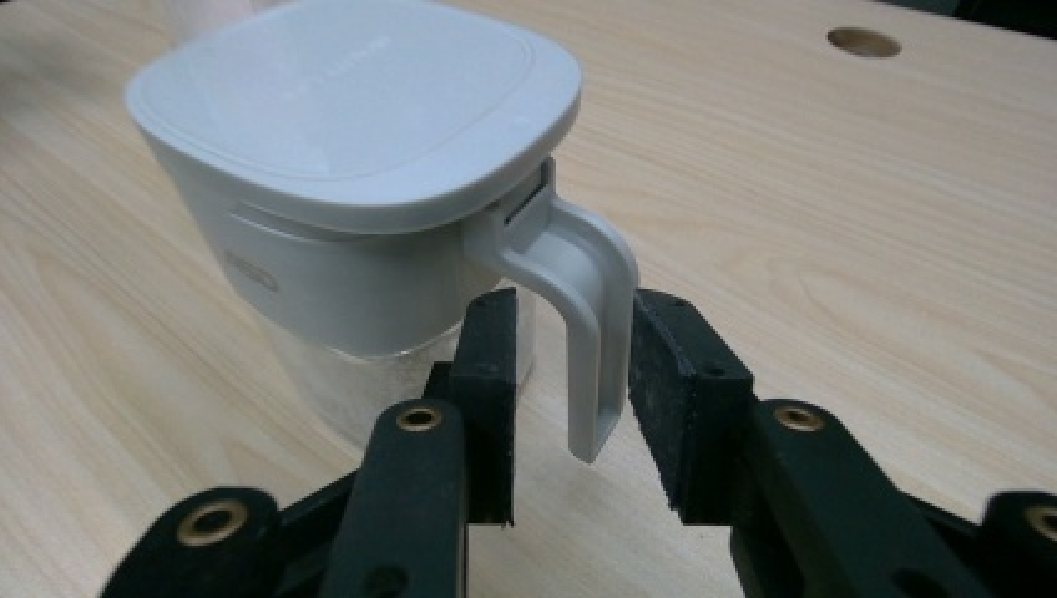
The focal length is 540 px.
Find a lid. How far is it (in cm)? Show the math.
Pixel: (380, 105)
Edges: (133, 117), (572, 117)
Span in the image = 572 - 133 = 439 px
Physical span ~ 8.5 cm
Distance = focal length * physical span / span in the image = 540 * 8.5 / 439 = 10.5 cm
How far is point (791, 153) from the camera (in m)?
0.293
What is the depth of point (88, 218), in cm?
25.3
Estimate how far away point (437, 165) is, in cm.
9.7
